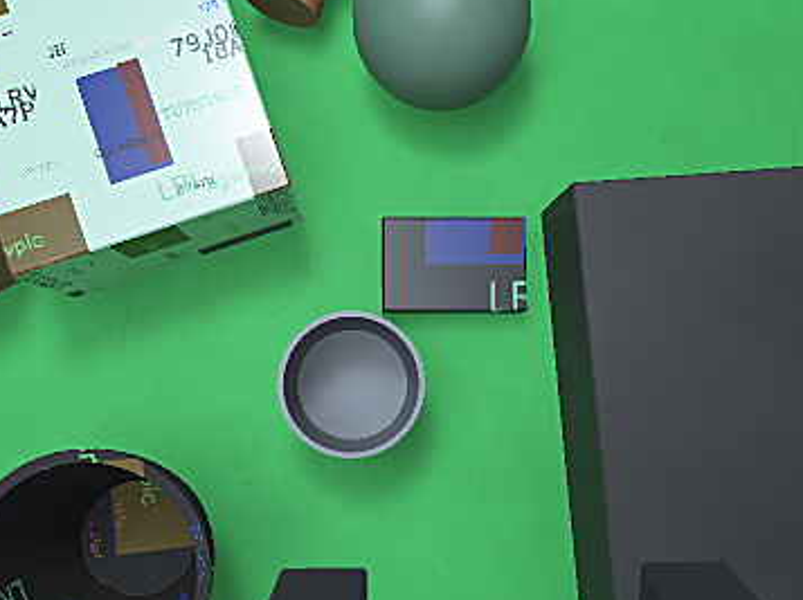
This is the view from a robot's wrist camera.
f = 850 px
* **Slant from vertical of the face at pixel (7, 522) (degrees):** 8
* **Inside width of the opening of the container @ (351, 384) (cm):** 4.7
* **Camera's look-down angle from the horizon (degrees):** 84
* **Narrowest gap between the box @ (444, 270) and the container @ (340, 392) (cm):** 0.6
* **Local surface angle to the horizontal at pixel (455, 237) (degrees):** 0
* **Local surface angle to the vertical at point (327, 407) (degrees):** 90
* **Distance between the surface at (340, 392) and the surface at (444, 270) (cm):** 6.3
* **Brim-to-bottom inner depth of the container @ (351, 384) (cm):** 4.1
